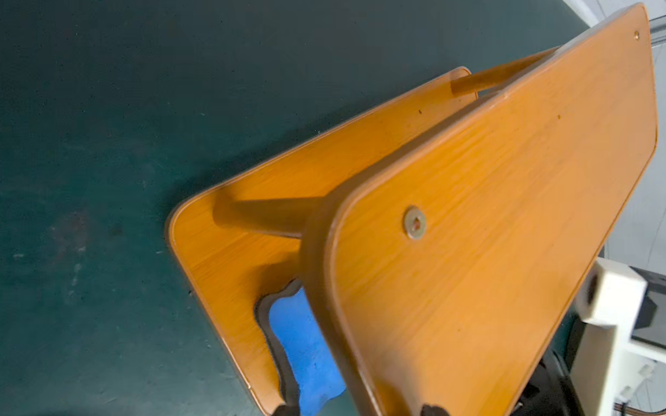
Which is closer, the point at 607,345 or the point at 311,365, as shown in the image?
the point at 607,345

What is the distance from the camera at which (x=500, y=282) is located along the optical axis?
11.6 centimetres

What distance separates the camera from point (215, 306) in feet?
0.658

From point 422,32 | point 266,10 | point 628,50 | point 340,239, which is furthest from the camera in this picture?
point 422,32

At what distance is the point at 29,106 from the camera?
0.164 m

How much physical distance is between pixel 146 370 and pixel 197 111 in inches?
4.96

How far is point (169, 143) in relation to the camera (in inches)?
7.66

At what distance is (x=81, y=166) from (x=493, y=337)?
183mm

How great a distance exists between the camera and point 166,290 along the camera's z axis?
192 millimetres

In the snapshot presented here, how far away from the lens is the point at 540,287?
133 millimetres

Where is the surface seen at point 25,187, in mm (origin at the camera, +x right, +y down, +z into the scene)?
(-126, -7, 163)

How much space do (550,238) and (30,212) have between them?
8.38 inches

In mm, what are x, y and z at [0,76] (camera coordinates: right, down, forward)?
(-132, -49, 159)

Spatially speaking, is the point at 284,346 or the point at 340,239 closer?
the point at 340,239

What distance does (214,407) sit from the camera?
0.203 meters

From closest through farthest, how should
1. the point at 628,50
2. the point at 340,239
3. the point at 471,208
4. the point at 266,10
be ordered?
the point at 340,239
the point at 471,208
the point at 628,50
the point at 266,10

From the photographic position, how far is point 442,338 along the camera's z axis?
0.098 m

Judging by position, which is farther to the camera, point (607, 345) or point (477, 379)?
point (607, 345)

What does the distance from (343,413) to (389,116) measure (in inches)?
8.16

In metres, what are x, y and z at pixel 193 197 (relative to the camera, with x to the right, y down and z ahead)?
(-0.072, -0.005, 0.199)

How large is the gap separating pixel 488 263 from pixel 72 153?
0.179 metres

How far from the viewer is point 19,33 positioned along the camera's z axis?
16.3 cm

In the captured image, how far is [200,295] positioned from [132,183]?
0.062 meters
